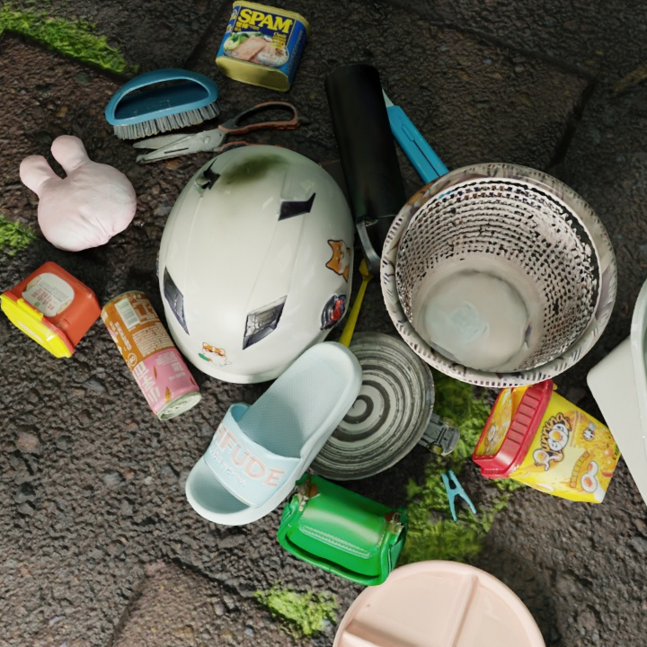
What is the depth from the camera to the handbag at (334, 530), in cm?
86.0
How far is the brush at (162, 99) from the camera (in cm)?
101.9
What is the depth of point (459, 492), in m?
0.913
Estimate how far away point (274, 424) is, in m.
0.850
